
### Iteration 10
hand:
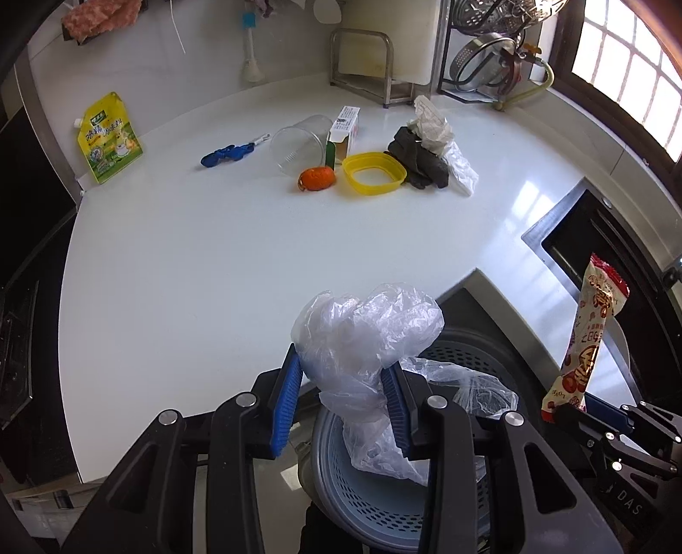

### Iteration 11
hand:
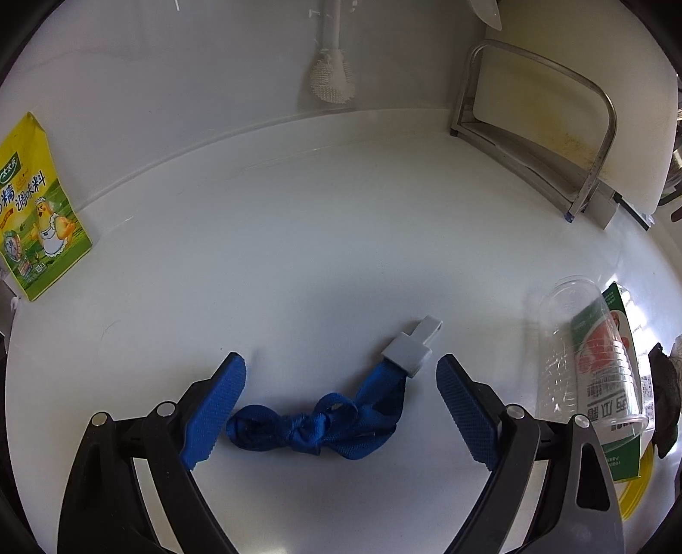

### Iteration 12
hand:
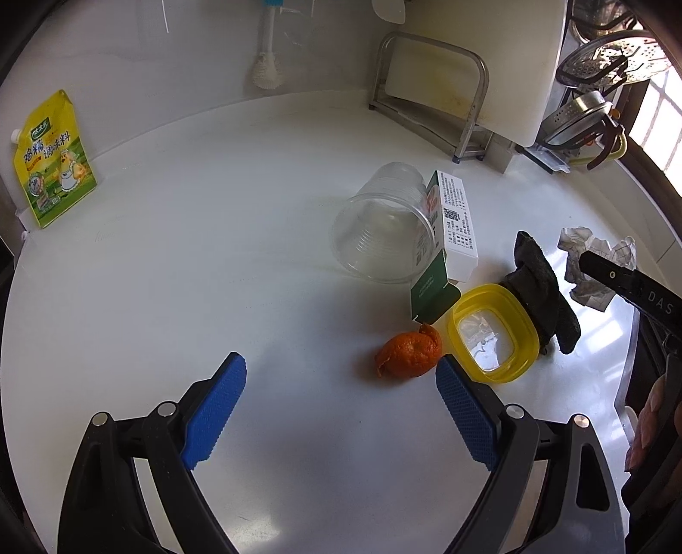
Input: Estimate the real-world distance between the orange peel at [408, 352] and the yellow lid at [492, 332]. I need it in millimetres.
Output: 87 mm
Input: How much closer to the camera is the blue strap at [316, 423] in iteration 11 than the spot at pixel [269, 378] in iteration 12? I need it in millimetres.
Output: 50 mm
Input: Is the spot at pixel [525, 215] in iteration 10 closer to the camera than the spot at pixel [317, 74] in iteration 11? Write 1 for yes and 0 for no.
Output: 0
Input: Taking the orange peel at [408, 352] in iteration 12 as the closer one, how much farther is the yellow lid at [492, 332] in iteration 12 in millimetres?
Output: 37 mm
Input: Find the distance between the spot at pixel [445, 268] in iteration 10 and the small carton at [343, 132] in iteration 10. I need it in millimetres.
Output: 203 mm
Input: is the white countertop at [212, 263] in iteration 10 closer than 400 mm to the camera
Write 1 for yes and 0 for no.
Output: 1
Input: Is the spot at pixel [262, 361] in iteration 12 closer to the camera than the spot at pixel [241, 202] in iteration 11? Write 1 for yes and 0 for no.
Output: 1
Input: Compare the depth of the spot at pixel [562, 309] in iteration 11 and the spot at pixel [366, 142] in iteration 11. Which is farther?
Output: the spot at pixel [366, 142] in iteration 11
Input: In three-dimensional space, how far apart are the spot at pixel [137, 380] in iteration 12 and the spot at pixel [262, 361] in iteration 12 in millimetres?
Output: 91 mm
